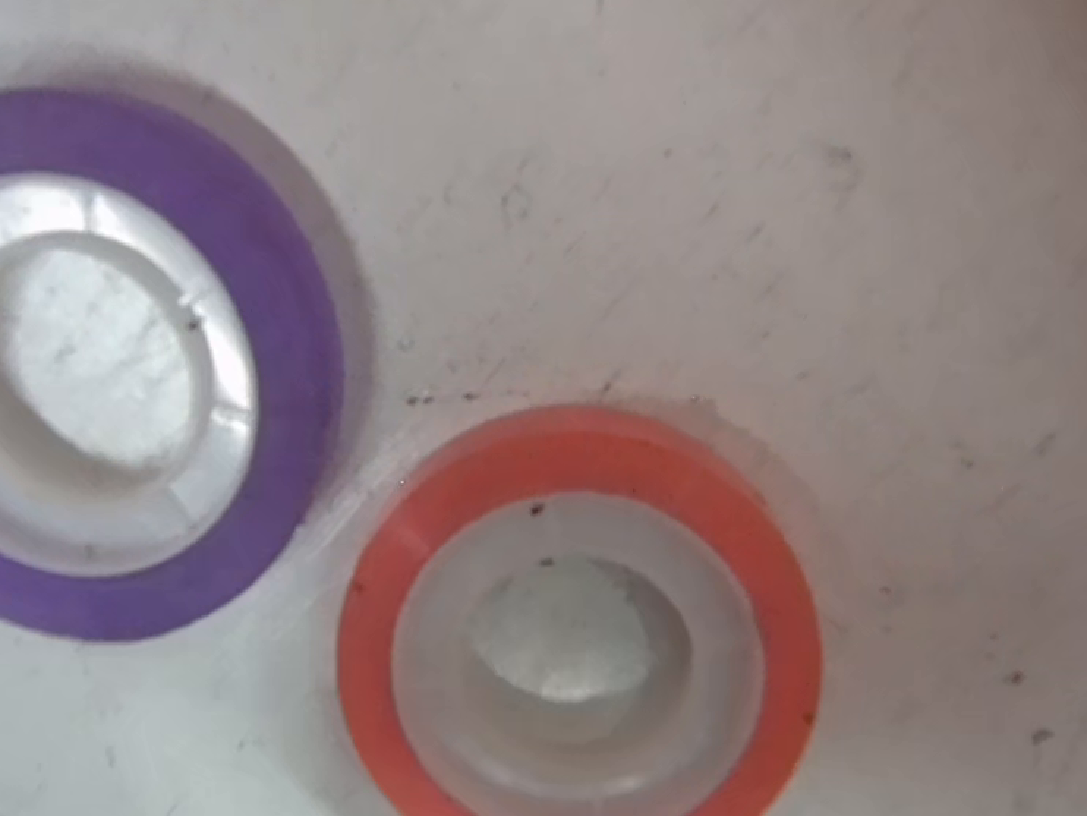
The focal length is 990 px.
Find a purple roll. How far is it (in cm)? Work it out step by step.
Pixel: (35, 183)
Edge pixels: (77, 93), (77, 636)
Span in pixels = 636 - 93 = 543 px
Real span: about 5.4 cm
Depth = focal length * real span / span in pixels = 990 * 5.4 / 543 = 9.8 cm
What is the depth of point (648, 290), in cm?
10.3
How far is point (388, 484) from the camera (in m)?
0.111
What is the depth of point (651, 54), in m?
0.096
